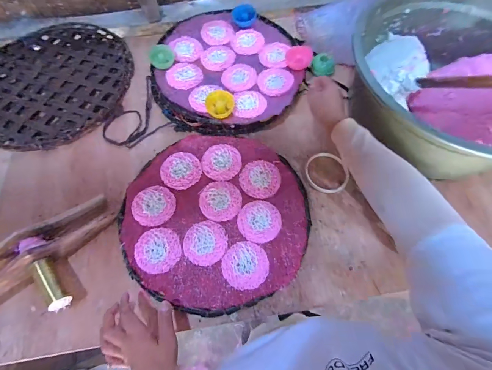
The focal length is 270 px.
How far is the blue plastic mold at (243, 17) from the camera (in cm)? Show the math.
Edge pixels: (231, 15), (256, 15)
Real size ≈ 6.4 cm
Size in pixels = 256 - 231 = 25 px
Depth = focal length × real size / size in pixels = 270 × 6.4 / 25 = 69.1 cm
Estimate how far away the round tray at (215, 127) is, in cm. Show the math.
Edge pixels: (149, 85), (302, 85)
Real size ≈ 36.4 cm
Size in pixels = 302 - 149 = 153 px
Depth = focal length × real size / size in pixels = 270 × 36.4 / 153 = 64.2 cm
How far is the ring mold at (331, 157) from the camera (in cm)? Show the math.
Edge pixels: (304, 172), (349, 172)
Real size ≈ 9.2 cm
Size in pixels = 349 - 304 = 45 px
Depth = focal length × real size / size in pixels = 270 × 9.2 / 45 = 55.2 cm
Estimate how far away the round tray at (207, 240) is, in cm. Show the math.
Edge pixels: (117, 226), (311, 226)
Real size ≈ 37.1 cm
Size in pixels = 311 - 117 = 194 px
Depth = focal length × real size / size in pixels = 270 × 37.1 / 194 = 51.6 cm
